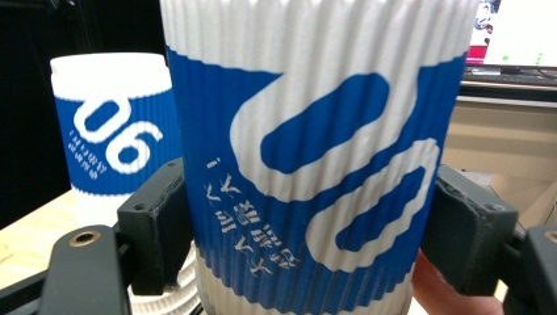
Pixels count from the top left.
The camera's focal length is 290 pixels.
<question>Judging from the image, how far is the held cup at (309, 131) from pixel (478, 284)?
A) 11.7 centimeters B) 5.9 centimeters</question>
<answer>B</answer>
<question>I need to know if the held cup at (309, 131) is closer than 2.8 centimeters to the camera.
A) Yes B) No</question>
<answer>B</answer>
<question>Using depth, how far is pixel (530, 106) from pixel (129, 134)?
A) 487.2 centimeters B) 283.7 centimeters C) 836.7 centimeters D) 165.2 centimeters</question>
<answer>D</answer>
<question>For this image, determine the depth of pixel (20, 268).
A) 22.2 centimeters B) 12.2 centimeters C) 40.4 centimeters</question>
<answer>C</answer>
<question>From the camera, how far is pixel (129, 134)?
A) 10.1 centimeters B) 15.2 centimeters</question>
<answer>B</answer>
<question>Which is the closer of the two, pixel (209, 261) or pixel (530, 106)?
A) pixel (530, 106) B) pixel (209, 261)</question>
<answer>B</answer>
